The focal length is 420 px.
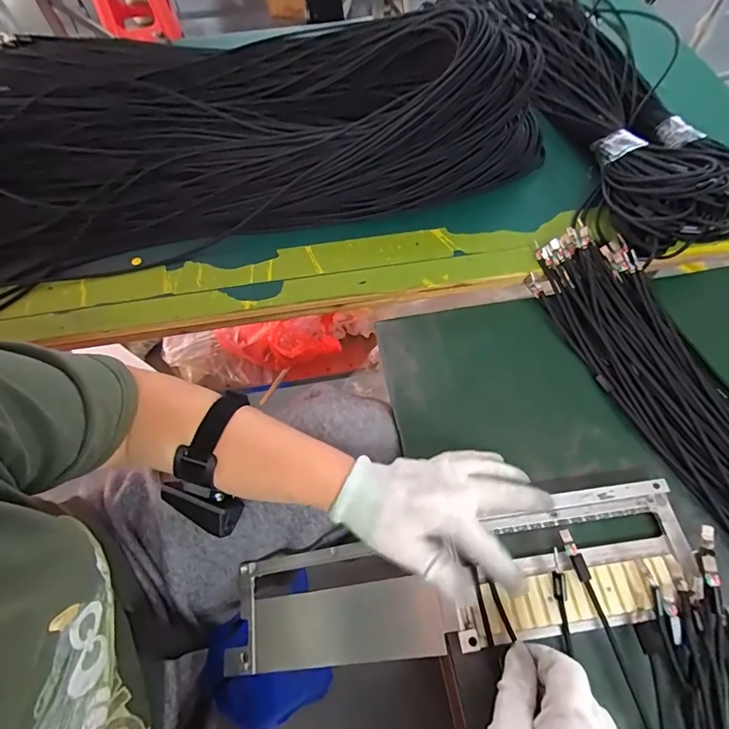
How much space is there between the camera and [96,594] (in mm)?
285

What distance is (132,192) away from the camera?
18.69 inches

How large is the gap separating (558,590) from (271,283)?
0.394 metres

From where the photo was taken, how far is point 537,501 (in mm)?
338

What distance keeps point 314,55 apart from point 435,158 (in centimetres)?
22.9

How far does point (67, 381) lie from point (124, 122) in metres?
0.360

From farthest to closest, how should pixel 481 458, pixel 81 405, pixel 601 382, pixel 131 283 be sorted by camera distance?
pixel 131 283 > pixel 601 382 > pixel 481 458 > pixel 81 405

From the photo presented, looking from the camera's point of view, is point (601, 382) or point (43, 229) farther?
point (43, 229)

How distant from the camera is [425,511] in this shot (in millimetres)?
307

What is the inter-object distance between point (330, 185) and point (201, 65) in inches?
10.48

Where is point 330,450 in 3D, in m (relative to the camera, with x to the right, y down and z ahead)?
(-0.029, 0.072, 0.352)

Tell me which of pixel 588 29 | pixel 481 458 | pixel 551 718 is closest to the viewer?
pixel 551 718

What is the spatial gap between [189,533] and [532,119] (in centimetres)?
59.2

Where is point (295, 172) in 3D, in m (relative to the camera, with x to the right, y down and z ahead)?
(-0.076, -0.214, 0.471)

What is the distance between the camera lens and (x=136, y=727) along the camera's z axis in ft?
0.990

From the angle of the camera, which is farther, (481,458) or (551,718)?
(481,458)

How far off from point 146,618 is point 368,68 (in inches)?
25.40

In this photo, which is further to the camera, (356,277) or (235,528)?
(356,277)

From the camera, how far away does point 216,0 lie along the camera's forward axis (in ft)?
6.853

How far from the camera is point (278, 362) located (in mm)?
775

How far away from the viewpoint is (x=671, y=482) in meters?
0.379

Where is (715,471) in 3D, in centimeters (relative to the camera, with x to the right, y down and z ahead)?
(31.1, 9.5, 37.4)

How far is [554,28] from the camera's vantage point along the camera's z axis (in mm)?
635
